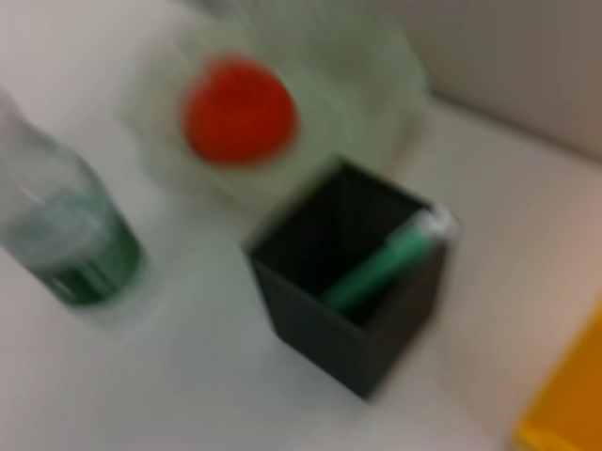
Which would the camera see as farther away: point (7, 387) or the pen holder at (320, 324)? Point (7, 387)
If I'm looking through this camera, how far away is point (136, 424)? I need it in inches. 12.7 inches
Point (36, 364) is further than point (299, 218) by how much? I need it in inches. 2.6 inches
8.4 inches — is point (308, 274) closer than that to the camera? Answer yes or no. No
